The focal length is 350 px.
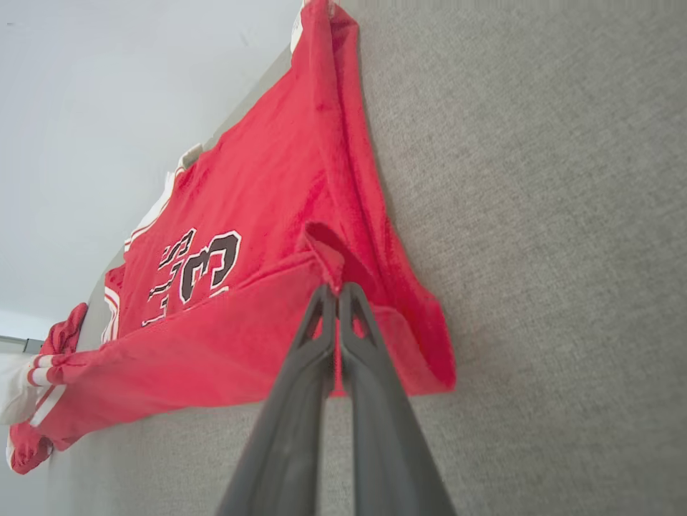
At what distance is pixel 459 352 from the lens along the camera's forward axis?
133mm

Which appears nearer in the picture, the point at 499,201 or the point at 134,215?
the point at 499,201

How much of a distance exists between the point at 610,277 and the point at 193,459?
25.4cm

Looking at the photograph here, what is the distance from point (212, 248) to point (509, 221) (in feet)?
0.718

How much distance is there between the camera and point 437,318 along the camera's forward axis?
138 mm

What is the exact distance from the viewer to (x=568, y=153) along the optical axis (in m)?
0.126

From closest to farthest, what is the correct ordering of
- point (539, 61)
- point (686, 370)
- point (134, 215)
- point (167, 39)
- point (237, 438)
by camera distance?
point (686, 370) < point (539, 61) < point (237, 438) < point (167, 39) < point (134, 215)

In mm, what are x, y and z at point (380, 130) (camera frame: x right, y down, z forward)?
(21, -71, 195)

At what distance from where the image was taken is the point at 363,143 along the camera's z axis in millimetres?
192

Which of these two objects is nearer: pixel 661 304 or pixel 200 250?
pixel 661 304

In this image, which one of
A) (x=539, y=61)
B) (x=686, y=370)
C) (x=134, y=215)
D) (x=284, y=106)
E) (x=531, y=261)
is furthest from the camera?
(x=134, y=215)

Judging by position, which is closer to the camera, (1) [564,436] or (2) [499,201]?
(1) [564,436]

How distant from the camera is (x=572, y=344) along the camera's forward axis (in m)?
0.110

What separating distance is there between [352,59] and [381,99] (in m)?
0.050

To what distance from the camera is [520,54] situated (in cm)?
15.2

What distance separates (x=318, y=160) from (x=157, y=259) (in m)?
0.245

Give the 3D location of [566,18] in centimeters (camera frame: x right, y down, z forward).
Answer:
(9.5, -10.2, 14.3)

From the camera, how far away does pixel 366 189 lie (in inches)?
6.97

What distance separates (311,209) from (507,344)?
125 millimetres

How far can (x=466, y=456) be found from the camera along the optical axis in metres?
0.123

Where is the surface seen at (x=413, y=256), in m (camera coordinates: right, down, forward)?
(0.031, -0.001, 0.157)

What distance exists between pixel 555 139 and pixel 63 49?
2.114 ft

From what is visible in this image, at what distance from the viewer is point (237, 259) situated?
240mm
